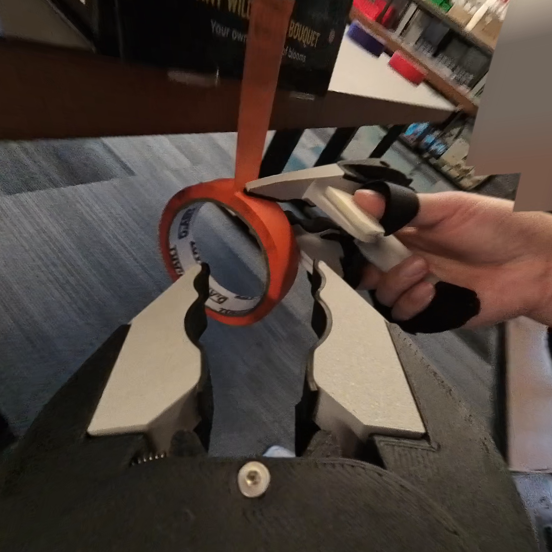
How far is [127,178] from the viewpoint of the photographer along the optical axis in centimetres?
111.4

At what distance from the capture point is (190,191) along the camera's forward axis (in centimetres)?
15.7

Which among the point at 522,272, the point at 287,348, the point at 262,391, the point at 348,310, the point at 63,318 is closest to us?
the point at 348,310

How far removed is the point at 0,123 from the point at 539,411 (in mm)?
1981

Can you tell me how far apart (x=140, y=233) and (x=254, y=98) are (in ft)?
3.191

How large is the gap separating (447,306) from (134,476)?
0.180 meters

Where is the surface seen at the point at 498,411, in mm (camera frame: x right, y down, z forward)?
(1039, 640, 1314)

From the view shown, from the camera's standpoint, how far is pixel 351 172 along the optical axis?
0.593 ft

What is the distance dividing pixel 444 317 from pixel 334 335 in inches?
4.71

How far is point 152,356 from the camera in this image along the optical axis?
77mm

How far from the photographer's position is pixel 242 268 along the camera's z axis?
111.6 cm

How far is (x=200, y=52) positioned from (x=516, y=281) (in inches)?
8.19

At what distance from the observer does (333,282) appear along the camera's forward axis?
115 mm

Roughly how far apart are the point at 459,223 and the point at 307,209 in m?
1.461

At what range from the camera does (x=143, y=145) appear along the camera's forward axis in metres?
1.292

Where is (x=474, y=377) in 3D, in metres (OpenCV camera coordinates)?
(1.007, 0.524, 1.428)

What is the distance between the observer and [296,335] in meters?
1.046

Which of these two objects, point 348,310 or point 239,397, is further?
point 239,397

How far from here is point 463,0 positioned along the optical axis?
3.316 m

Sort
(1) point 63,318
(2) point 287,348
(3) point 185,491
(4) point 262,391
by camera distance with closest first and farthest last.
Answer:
(3) point 185,491 < (1) point 63,318 < (4) point 262,391 < (2) point 287,348

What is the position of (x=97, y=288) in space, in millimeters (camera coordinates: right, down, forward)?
(-535, 39, 791)

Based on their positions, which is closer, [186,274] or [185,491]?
[185,491]
